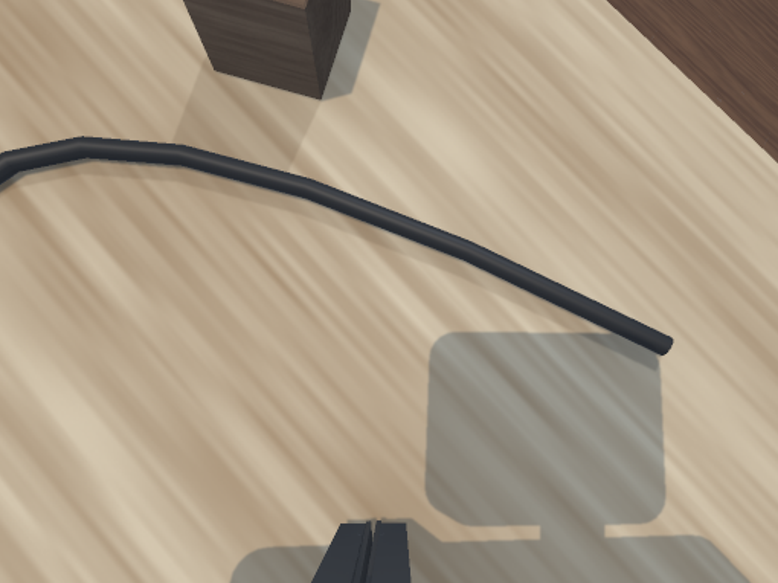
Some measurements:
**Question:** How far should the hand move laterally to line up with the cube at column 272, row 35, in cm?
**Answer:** 2.4 cm left

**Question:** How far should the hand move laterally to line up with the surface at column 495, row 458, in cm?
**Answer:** 2.8 cm right

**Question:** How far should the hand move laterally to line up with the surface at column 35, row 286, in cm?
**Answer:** 8.2 cm left

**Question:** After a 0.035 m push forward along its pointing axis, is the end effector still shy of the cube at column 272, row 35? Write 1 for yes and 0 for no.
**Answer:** 0

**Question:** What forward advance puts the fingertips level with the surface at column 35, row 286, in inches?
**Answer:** 0.6 in

